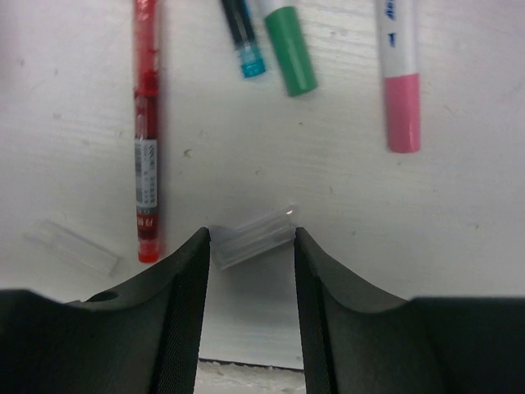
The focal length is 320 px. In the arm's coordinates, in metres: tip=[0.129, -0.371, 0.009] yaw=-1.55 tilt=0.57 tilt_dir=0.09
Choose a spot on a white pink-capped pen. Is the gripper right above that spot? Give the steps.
White pink-capped pen: pixel (398, 41)
Where the gripper would land: (250, 247)
Gap right in the picture ≈ 0.056 m
Gap up in the picture ≈ 0.089 m
Picture right, in the arm's axes = (cos(yaw), sin(yaw)) = (cos(-1.55), sin(-1.55)) = (0.021, -1.000)
Picture up, in the arm's axes = (-sin(yaw), cos(yaw)) = (1.000, 0.021)
Move = gap right × picture right + gap up × picture up = 0.056 × (0.021, -1.000) + 0.089 × (1.000, 0.021) = (0.090, -0.054) m
Target = tip + move = (0.129, -0.371) + (0.090, -0.054) = (0.219, -0.425) m
Length of the move = √(0.090² + (-0.054)²) = 0.105 m
Lined up (within 0.02 m)? 0.105 ≥ 0.02, so no
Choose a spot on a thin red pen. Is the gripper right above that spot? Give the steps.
Thin red pen: pixel (146, 22)
Where the gripper would land: (250, 247)
Gap right in the picture ≈ -0.037 m
Gap up in the picture ≈ 0.095 m
Picture right, in the arm's axes = (cos(yaw), sin(yaw)) = (cos(-1.55), sin(-1.55)) = (0.021, -1.000)
Picture up, in the arm's axes = (-sin(yaw), cos(yaw)) = (1.000, 0.021)
Move = gap right × picture right + gap up × picture up = -0.037 × (0.021, -1.000) + 0.095 × (1.000, 0.021) = (0.094, 0.039) m
Target = tip + move = (0.129, -0.371) + (0.094, 0.039) = (0.223, -0.332) m
Length of the move = √(0.094² + 0.039²) = 0.102 m
Lined up (within 0.02 m)? 0.102 ≥ 0.02, so no
